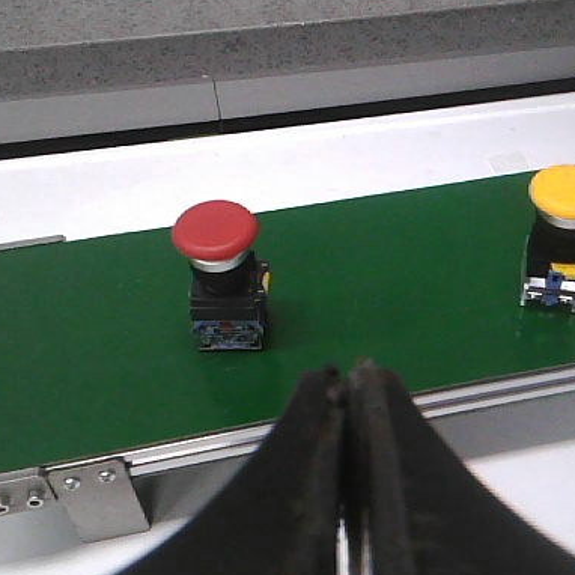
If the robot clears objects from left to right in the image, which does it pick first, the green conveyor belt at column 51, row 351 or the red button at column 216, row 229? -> the green conveyor belt
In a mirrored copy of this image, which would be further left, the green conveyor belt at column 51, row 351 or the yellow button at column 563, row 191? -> the yellow button
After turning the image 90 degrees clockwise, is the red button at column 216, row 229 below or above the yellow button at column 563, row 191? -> above
